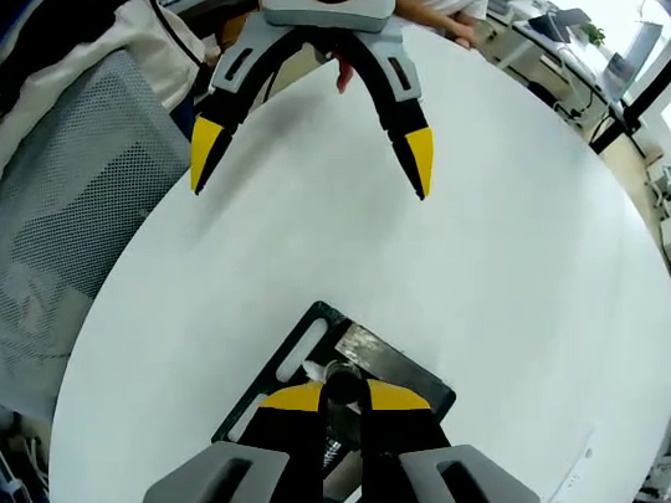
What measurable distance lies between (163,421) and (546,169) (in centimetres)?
51.5

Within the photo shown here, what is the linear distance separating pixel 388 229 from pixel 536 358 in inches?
7.73

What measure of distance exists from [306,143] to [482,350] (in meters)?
0.251

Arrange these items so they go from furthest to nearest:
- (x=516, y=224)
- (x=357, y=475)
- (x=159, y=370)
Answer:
1. (x=516, y=224)
2. (x=159, y=370)
3. (x=357, y=475)

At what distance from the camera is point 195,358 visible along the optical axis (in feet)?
0.586

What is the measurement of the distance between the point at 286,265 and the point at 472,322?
16.3 centimetres

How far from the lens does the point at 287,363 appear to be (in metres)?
0.181

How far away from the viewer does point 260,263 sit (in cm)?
20.4

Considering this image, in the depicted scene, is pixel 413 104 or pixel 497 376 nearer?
pixel 413 104

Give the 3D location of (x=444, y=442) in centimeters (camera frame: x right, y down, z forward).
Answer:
(3.1, 5.5, 5.6)

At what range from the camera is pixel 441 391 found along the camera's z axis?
5.50 inches

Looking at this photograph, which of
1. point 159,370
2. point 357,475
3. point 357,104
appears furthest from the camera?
point 357,104

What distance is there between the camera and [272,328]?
190 mm

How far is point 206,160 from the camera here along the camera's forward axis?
0.478 feet

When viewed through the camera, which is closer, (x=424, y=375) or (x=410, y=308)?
(x=424, y=375)

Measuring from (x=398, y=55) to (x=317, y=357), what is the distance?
216mm

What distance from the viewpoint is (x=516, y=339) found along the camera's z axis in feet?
0.628

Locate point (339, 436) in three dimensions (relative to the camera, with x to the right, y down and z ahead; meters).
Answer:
(0.002, 0.113, 0.132)

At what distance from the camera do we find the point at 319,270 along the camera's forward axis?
0.205 metres

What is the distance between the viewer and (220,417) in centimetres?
16.5

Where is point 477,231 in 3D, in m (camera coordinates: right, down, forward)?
(0.133, -0.019, 0.222)

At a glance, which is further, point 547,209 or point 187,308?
point 547,209

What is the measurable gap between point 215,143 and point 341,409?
178 mm
